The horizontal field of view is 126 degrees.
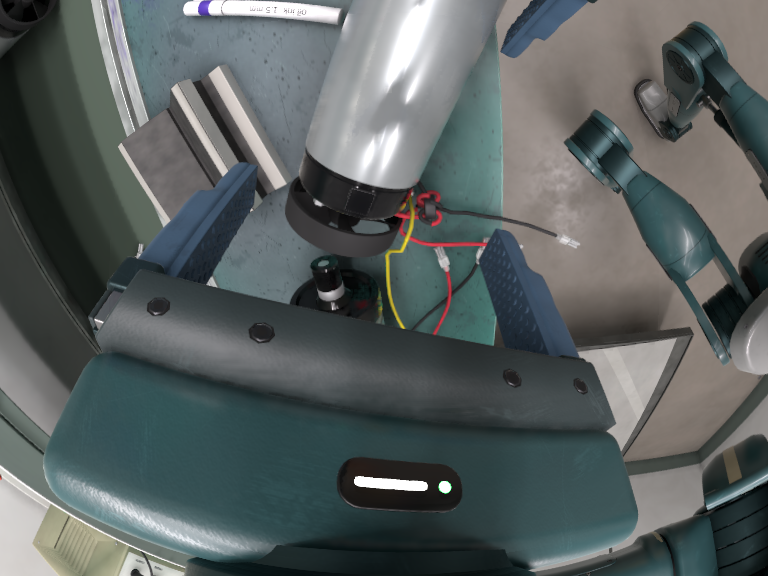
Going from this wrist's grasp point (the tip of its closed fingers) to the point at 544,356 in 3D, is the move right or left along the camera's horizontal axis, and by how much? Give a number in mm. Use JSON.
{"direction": "right", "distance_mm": 41}

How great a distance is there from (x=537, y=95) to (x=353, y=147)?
0.909 m

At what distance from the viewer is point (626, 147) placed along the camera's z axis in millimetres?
471

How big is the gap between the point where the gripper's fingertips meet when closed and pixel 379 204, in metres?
0.056

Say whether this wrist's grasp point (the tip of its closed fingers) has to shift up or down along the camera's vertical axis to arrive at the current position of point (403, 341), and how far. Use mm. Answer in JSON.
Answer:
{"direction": "down", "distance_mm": 43}

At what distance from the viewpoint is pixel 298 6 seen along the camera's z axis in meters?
0.180

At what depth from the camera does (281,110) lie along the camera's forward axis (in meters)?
0.243

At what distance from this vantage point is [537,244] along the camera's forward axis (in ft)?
3.653

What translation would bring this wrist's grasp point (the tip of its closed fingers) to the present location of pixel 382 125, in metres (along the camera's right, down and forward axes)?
(0.003, -0.050, 0.016)

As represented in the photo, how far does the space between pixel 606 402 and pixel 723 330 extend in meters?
0.570

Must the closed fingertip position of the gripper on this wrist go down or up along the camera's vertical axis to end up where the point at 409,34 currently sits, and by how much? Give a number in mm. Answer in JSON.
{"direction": "up", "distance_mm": 85}

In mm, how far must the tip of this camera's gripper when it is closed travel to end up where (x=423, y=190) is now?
103

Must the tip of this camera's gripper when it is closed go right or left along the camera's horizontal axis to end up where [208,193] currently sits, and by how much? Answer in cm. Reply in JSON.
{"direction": "left", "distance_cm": 5.7}

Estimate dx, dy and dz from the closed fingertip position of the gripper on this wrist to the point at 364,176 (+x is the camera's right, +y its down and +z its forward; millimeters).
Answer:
(-7, -29, 36)

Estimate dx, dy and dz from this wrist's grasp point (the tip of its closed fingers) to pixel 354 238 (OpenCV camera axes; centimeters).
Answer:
(-1.5, 0.2, 6.3)

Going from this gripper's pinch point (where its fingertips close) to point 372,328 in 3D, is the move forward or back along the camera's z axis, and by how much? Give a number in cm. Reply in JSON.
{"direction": "back", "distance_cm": 8.2}

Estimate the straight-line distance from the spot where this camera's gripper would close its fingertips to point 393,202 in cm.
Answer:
6.2

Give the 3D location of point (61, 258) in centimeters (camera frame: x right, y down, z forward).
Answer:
(-58.0, -5.3, 43.9)

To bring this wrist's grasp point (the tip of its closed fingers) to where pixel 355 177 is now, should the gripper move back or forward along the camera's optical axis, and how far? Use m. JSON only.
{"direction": "forward", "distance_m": 0.037}

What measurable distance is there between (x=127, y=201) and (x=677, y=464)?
3358 millimetres
